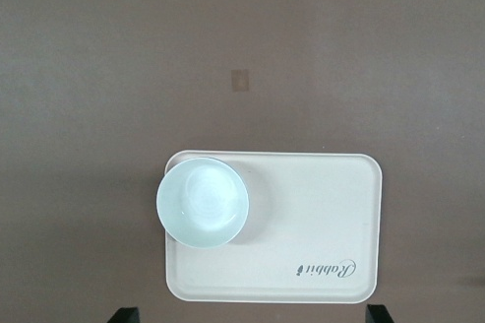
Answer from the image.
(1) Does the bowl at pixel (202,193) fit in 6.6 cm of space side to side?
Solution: nope
